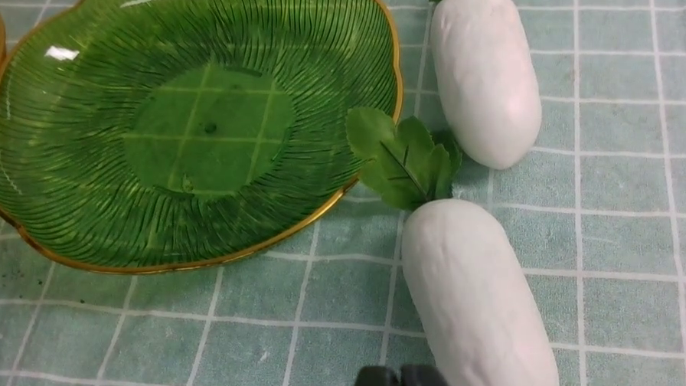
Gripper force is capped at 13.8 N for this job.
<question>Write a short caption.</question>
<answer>A glass dish and two leafy-topped vegetables rest on a checked cloth.</answer>
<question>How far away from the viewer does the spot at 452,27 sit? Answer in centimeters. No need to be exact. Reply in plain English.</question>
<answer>Approximately 40 centimetres.</answer>
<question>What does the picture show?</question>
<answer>It shows a green glass plate with a gold rim beside two white, radish-like objects with green leaves on a green cloth with white grid lines.</answer>
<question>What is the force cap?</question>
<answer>The gripper force is capped at 13.8 N.</answer>
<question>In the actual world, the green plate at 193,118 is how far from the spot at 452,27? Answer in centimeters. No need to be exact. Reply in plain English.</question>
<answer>Roughly 17 centimetres.</answer>
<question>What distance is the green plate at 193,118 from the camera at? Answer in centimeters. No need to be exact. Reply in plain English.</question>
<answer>45 centimetres or so.</answer>
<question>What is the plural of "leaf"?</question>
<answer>The plural of "leaf" is "leaves".</answer>
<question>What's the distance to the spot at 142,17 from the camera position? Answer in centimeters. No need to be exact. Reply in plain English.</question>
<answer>Depth: 48 centimetres.</answer>
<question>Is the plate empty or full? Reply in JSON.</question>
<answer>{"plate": "empty"}</answer>
